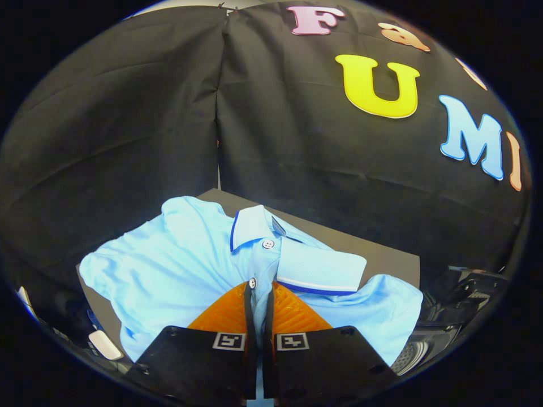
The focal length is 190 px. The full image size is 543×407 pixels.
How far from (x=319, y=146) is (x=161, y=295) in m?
0.684

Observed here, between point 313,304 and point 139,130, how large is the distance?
0.681m

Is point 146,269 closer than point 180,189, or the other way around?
point 146,269

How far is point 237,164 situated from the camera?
0.734 m

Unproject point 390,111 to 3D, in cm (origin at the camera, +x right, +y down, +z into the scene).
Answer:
(43.2, -38.6, 48.0)

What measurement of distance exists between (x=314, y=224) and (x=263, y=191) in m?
0.548

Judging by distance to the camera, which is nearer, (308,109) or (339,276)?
(339,276)

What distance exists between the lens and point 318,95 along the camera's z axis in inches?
21.63

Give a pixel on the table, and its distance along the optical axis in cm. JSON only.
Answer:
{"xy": [382, 257], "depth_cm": 19.3}

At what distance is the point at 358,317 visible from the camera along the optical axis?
11.5 centimetres

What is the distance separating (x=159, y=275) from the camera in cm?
15.3

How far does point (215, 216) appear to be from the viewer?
23.4 cm

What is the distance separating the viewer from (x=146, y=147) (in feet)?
1.621

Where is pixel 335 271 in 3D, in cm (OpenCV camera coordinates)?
(5.4, 6.5, 14.0)

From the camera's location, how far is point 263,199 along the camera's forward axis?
2.651ft

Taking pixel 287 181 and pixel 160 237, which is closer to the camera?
pixel 160 237

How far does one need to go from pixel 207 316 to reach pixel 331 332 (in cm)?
6.7

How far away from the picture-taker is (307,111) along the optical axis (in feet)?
1.939
